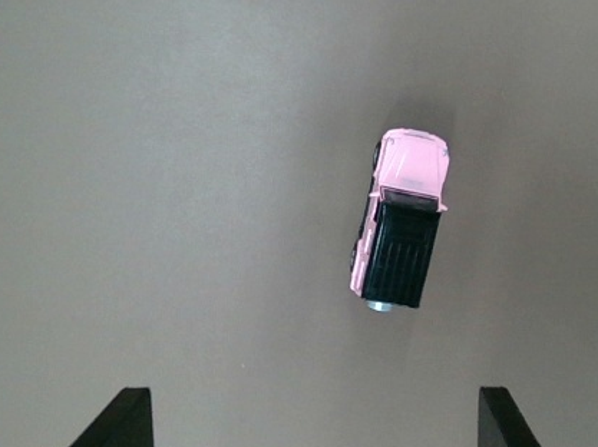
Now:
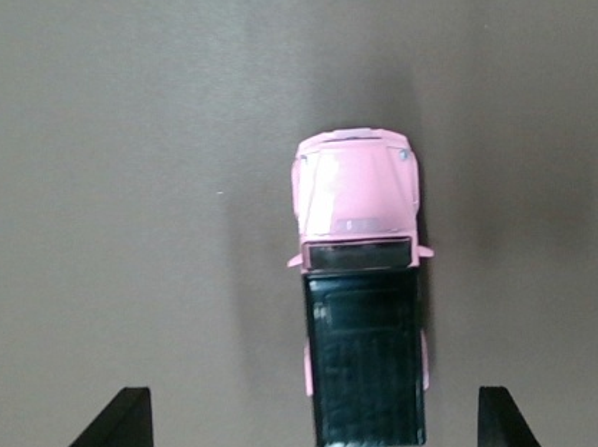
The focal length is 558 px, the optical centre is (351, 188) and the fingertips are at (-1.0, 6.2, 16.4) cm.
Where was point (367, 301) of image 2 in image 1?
[411, 223]
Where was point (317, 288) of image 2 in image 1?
[386, 209]
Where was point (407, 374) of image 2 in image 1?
[421, 267]
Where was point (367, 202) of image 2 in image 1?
[419, 172]
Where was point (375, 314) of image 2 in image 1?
[413, 231]
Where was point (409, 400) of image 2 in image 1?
[418, 281]
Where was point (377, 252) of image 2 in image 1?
[418, 201]
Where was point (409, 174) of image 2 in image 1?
[444, 163]
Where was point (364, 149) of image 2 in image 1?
[425, 144]
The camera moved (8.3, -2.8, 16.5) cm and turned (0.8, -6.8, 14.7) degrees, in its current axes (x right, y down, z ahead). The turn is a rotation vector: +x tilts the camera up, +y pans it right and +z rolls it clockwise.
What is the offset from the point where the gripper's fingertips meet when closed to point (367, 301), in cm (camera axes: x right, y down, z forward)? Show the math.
In image 1: (411, 223)
Lens distortion: small
With the camera's turn undone = (411, 223) rotated by (-0.8, 6.8, -14.7) degrees = (487, 206)
Disparity in x = 487 - 367 = 120 px
Pixels from centre = 487 - 351 = 136 px
Depth = (focal length * move right - pixels from centre * move ahead) / disparity = (558 * 8.3 - 136 * 16.5) / 120 = (4631.4 - 2244) / 120 = 2387.4 / 120 = 19.9 cm
Right of the camera = (x - centre x) * depth / focal length = (367 - 351) * 19.9 / 558 = 0.6 cm
Down from the camera = (y - centre y) * depth / focal length = (301 - 188) * 19.9 / 558 = 4.0 cm
Offset = (right, down, depth) - fingertips = (0.6, 4.0, 19.9) - (-1.0, 6.2, 16.4) = (1.6, -2.2, 3.5) cm
Would the fingertips close on that exact spot? no
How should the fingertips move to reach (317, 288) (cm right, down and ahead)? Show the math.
In image 1: (386, 209)
Lens distortion: small
With the camera's turn undone = (386, 209) rotated by (-0.8, 6.8, -14.7) degrees = (458, 199)
Disparity in x = 458 - 317 = 141 px
Pixels from centre = 458 - 351 = 107 px
Depth = (focal length * move right - pixels from centre * move ahead) / disparity = (558 * 8.3 - 107 * 16.5) / 141 = (4631.4 - 1765.5) / 141 = 2865.9 / 141 = 20.3 cm
Right of the camera = (x - centre x) * depth / focal length = (317 - 351) * 20.3 / 558 = -1.2 cm
Down from the camera = (y - centre y) * depth / focal length = (288 - 188) * 20.3 / 558 = 3.6 cm
Offset = (right, down, depth) - fingertips = (-1.2, 3.6, 20.3) - (-1.0, 6.2, 16.4) = (-0.2, -2.6, 3.9) cm
Would the fingertips close on that exact spot? no
